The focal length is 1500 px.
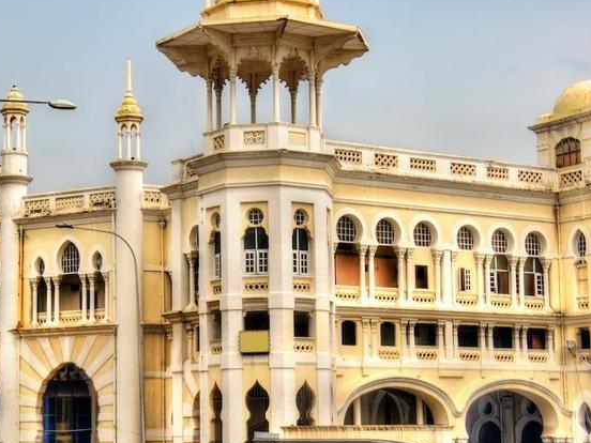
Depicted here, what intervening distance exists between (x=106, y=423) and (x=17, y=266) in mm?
7596

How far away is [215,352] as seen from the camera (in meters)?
50.8

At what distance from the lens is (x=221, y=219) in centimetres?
5001

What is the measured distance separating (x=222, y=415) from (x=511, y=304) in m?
12.6

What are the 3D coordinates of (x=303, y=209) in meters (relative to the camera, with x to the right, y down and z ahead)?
(0.26, -0.41, 49.99)

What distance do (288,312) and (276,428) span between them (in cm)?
372

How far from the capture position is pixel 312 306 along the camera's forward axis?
49.5 meters

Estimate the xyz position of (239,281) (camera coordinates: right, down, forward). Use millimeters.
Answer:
(-1845, 1980, 49320)

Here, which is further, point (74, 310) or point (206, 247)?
point (74, 310)

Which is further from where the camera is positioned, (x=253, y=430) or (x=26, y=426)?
(x=26, y=426)

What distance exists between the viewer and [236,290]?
49.3 meters

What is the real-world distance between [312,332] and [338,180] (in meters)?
5.86

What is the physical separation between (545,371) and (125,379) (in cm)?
1570

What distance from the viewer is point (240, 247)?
49.6m

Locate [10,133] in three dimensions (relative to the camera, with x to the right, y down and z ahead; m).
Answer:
(-11.87, -3.66, 61.92)

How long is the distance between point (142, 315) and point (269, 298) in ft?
31.7

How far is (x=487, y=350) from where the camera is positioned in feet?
180

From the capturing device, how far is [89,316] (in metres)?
59.1

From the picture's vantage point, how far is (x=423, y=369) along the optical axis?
5330 cm

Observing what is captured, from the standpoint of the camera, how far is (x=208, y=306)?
5087 centimetres
